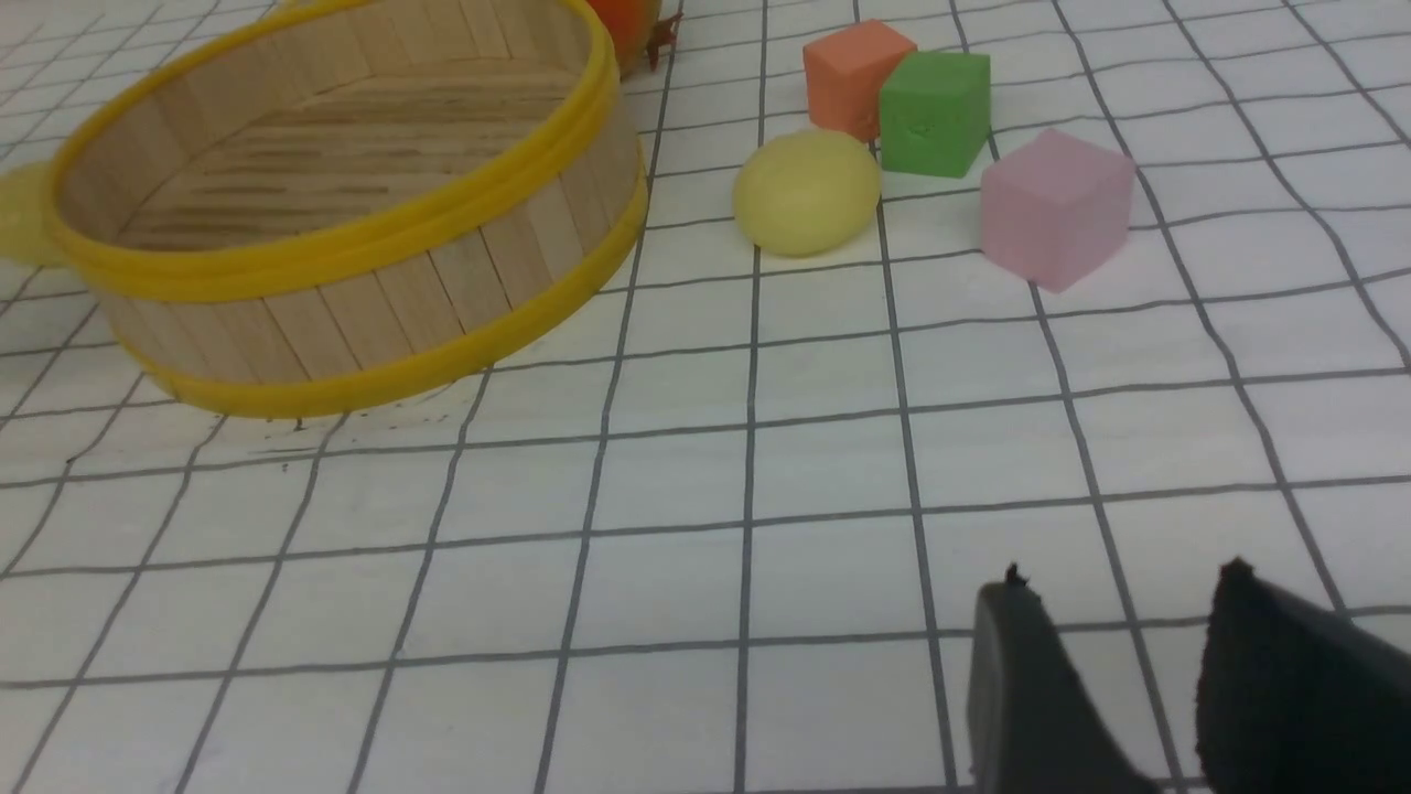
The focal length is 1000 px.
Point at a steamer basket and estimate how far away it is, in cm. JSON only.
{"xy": [331, 321], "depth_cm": 32.4}
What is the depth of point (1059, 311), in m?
0.33
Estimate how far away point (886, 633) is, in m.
0.26
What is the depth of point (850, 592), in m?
0.27
